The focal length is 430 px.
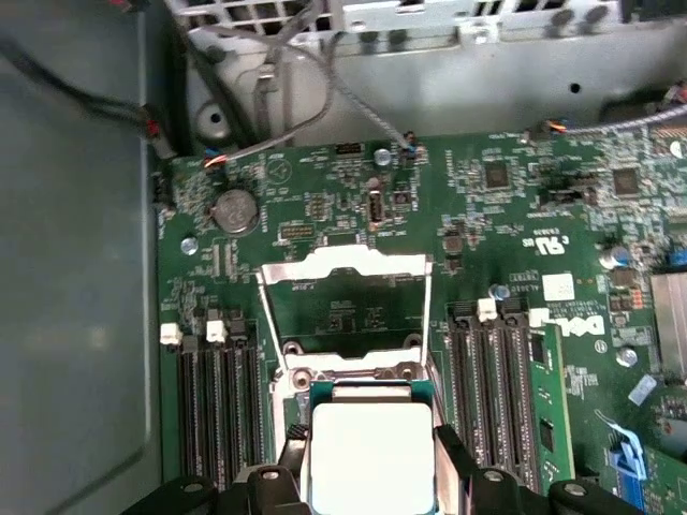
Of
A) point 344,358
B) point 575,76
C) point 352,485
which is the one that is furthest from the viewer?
point 575,76

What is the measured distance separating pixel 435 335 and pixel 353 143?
96 millimetres

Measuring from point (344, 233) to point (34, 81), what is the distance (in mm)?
125

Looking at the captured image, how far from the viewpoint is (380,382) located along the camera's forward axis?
152mm

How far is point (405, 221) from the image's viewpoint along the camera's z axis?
0.647 feet

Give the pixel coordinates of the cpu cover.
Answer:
[344, 265]

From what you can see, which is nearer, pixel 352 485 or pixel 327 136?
pixel 352 485

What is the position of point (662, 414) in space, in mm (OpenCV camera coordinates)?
(140, 67, 184)

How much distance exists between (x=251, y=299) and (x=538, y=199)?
0.462ft

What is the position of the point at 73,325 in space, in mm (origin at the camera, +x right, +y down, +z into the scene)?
(-94, 22, 146)

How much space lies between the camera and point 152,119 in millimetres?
187

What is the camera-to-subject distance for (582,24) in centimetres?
21.6

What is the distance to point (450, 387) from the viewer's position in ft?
0.62

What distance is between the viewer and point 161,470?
0.633 ft

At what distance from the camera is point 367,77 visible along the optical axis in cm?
22.0

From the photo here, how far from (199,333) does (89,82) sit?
0.372 ft

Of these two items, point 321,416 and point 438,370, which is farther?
point 438,370

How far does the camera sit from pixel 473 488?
98 millimetres
